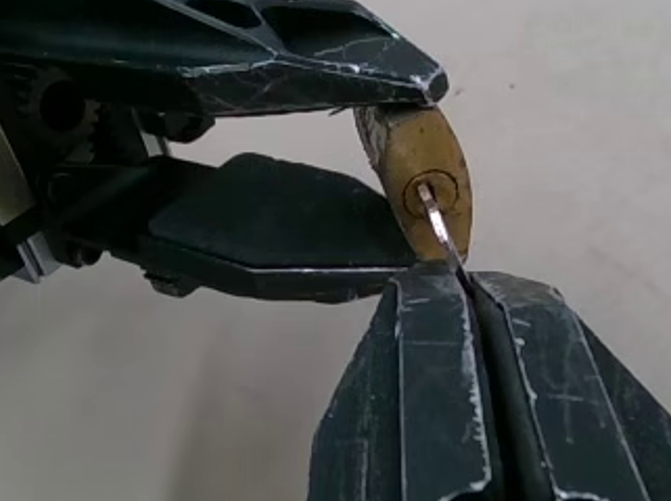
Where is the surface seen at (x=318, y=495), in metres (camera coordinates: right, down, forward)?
(-0.001, 0.020, 0.066)

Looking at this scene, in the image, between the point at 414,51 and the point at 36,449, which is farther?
the point at 36,449

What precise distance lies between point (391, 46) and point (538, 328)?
0.05 metres

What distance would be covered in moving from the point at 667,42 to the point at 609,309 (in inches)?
3.68

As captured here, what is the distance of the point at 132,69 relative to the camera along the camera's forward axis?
0.11m

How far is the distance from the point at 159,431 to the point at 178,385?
14mm

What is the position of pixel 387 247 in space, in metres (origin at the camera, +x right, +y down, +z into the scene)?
(0.008, -0.001, 0.126)

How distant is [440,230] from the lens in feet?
0.39

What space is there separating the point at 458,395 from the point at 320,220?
7.0 centimetres

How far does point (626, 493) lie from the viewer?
60 mm

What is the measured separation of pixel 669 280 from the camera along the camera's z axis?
19.1 cm

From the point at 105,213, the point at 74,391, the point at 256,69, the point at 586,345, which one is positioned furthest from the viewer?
the point at 74,391

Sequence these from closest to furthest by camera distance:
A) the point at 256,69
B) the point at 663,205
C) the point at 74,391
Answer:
the point at 256,69
the point at 663,205
the point at 74,391

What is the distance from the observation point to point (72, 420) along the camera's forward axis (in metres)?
0.25

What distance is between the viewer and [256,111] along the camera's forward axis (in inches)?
4.48

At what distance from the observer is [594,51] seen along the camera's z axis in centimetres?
24.8

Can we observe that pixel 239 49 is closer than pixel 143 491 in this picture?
Yes

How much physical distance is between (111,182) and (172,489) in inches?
3.99

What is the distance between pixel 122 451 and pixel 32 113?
0.12 meters

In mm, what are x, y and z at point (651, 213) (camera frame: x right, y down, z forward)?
(80, -9, 204)

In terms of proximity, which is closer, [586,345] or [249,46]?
[586,345]

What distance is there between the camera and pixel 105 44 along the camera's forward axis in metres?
0.12

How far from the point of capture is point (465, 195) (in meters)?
0.12
